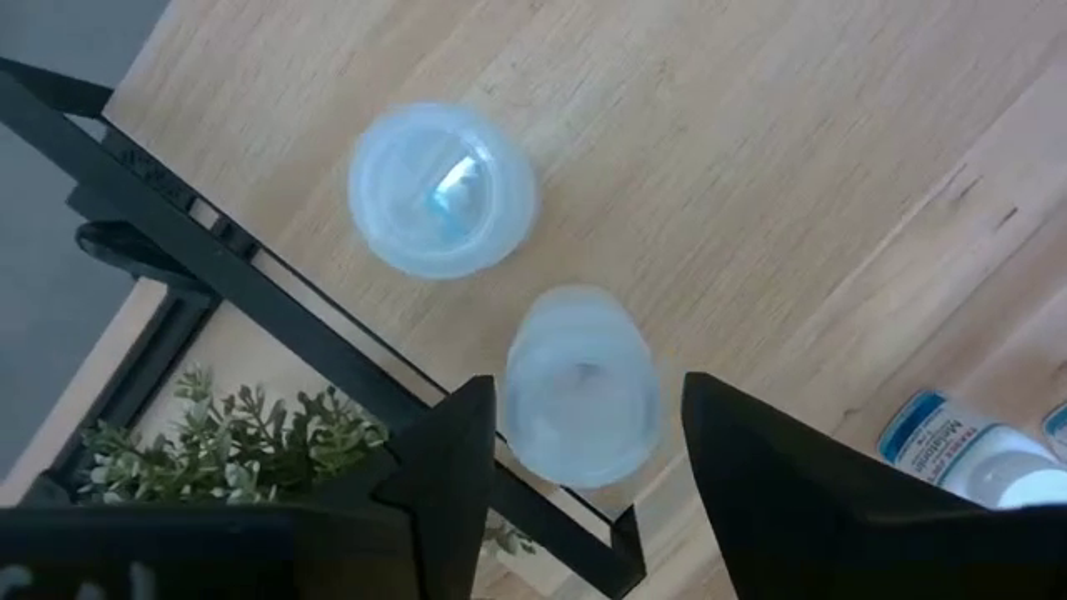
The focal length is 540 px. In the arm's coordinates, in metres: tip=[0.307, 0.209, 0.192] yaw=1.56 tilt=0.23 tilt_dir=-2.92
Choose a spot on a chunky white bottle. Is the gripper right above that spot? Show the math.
Chunky white bottle: pixel (579, 382)
Going straight down, the gripper lands at: (588, 399)
Error right in the picture ≈ -0.002 m
Error up in the picture ≈ 0.006 m
Picture right, in the arm's axes = (cos(yaw), sin(yaw)) = (cos(1.56), sin(1.56)) = (0.011, 1.000)
Picture up, in the arm's axes = (-sin(yaw), cos(yaw)) = (-1.000, 0.011)
Move = error right × picture right + error up × picture up = -0.002 × (0.011, 1.000) + 0.006 × (-1.000, 0.011) = (-0.006, -0.002) m
Target = tip + move = (0.307, 0.209) + (-0.006, -0.002) = (0.301, 0.207) m
Length of the move = √((-0.006)² + (-0.002)²) = 0.006 m
Lined up (within 0.02 m)? 0.006 < 0.02, so yes
